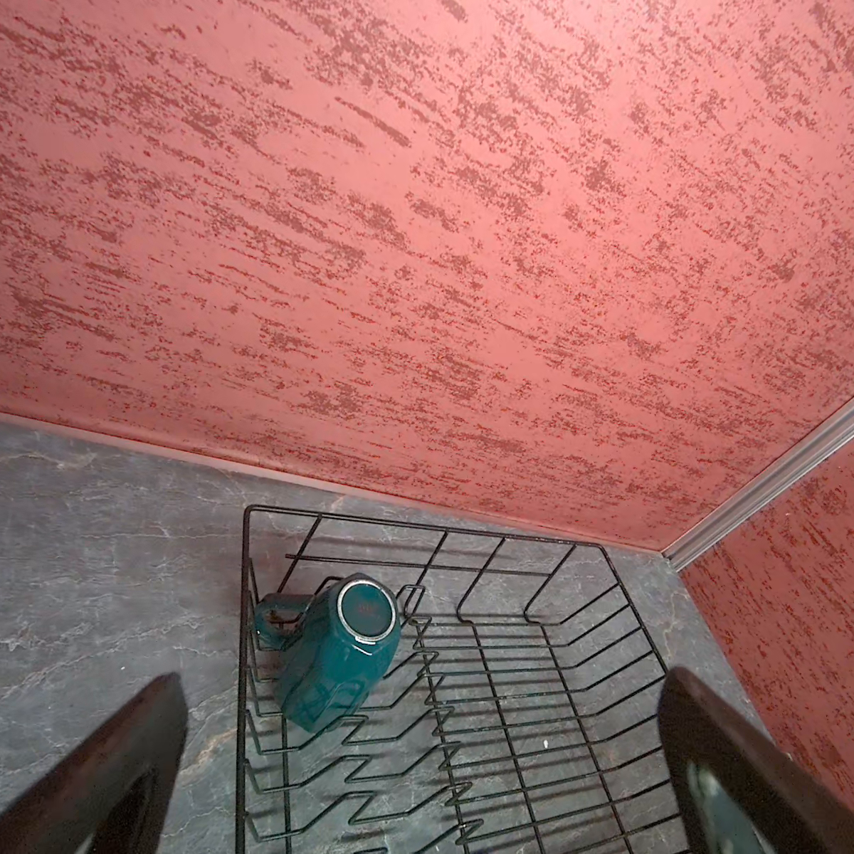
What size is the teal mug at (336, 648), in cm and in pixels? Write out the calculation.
True span ≈ 9.2 cm
Endpoints: (316, 591), (357, 708)
Span in pixels = √((357 - 316)² + (708 - 591)²) = 124 px
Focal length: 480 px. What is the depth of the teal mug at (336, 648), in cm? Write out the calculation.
Distance from the camera = focal length × true span / span in pixels = 480 × 9.2 / 124 = 35.6 cm
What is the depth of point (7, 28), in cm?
31.2
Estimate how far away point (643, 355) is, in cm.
59.6
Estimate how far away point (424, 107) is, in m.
0.38
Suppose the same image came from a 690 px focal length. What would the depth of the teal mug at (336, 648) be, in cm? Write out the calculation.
Distance from the camera = focal length × true span / span in pixels = 690 × 9.2 / 124 = 51.2 cm
